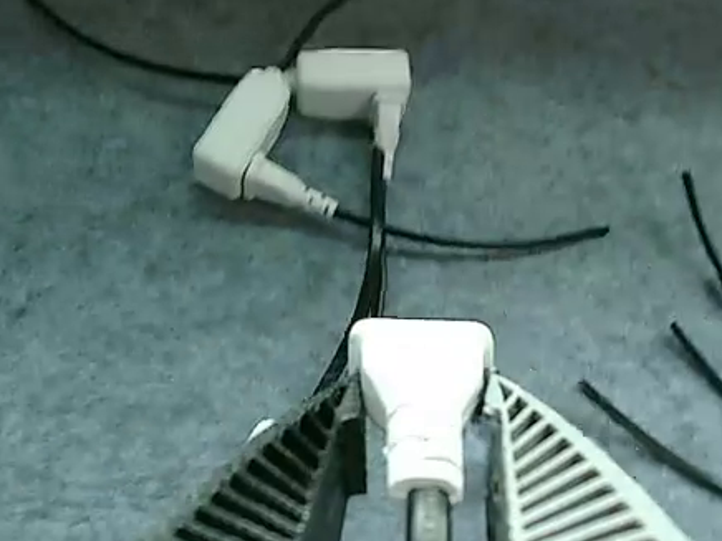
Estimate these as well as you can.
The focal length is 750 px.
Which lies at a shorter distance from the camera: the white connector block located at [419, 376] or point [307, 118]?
The white connector block located at [419, 376] is closer to the camera.
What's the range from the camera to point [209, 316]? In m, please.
It's roughly 0.305 m from the lens.
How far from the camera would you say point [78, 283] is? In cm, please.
30.6 cm or so.
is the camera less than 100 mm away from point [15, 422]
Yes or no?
No
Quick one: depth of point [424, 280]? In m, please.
Point [424, 280] sits about 0.322 m away.
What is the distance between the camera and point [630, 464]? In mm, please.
292 mm from the camera.
